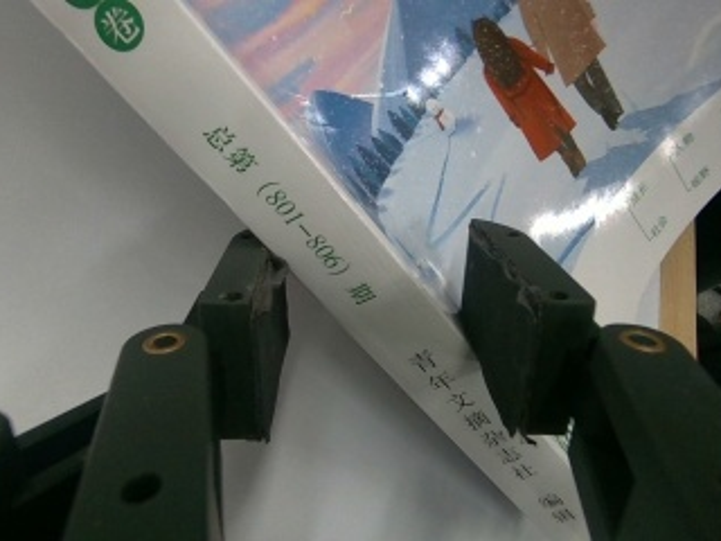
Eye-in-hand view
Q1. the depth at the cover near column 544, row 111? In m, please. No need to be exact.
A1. Approx. 0.15 meters.

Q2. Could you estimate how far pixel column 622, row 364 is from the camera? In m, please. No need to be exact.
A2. Approx. 0.07 meters.

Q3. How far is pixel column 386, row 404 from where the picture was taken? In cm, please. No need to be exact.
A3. Approx. 13 centimeters.

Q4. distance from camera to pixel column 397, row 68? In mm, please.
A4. Approx. 122 millimeters.

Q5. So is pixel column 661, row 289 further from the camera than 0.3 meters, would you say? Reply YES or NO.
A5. NO.

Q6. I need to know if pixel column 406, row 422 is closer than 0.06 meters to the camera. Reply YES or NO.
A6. NO.

